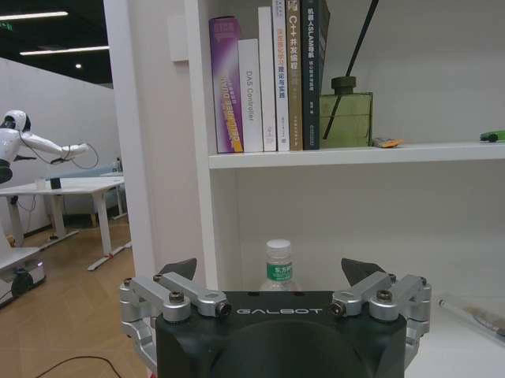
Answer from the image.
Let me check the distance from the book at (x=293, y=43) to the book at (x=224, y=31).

about 106mm

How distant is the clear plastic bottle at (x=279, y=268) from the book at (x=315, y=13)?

about 381mm

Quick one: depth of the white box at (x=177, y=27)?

about 644mm

